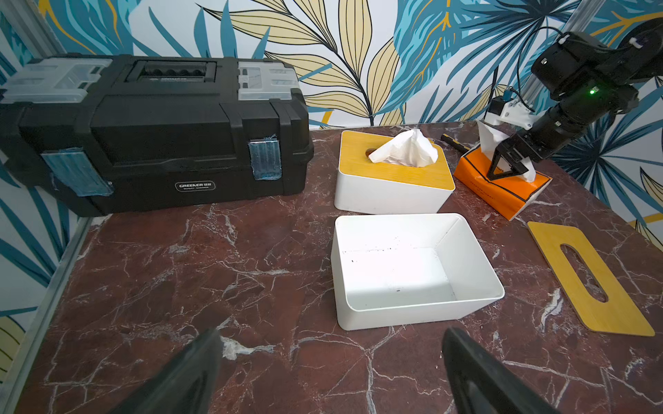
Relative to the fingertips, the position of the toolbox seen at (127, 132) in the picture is higher.
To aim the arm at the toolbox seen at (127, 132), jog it 10.6 inches left and 1.2 inches up.
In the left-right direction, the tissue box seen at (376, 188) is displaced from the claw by 3.2 inches right.
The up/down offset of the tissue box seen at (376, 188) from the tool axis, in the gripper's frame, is 3.0 inches down.
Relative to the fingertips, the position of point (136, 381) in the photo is lower.
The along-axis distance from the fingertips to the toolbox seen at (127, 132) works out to 10.0 inches.
